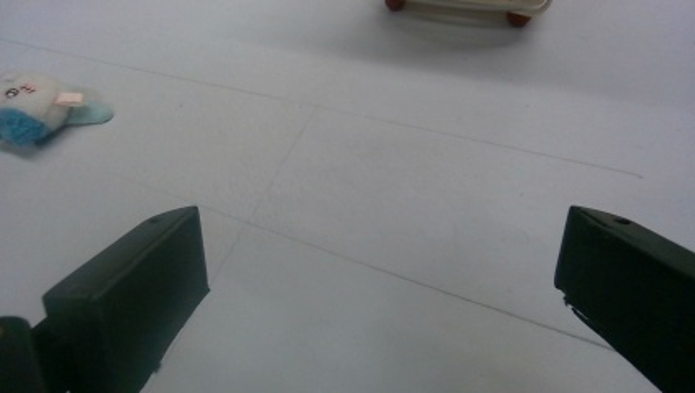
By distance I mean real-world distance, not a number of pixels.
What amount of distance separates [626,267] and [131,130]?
28.3cm

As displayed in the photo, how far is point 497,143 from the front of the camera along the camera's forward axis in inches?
8.05

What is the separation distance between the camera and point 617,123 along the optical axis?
20.1 centimetres

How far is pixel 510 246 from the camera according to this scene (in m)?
0.173

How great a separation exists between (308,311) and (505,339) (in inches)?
3.47

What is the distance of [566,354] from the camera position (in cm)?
14.7

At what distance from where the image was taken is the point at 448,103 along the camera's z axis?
22.5 cm

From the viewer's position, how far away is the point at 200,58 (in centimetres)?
28.5

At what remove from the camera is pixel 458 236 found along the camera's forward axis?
17.9 centimetres

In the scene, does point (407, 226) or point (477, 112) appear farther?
point (477, 112)

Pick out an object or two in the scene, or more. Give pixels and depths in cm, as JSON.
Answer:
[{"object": "toy", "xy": [36, 115], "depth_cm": 23.8}]

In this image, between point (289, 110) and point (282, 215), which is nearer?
point (282, 215)

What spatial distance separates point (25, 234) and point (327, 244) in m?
0.189

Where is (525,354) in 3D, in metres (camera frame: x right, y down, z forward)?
(0.075, 0.067, 0.149)

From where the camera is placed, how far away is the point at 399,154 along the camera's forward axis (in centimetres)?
20.9

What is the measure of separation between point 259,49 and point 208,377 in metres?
0.230

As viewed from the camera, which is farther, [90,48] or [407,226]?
[90,48]

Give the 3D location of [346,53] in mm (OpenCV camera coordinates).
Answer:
(0, -106, 263)
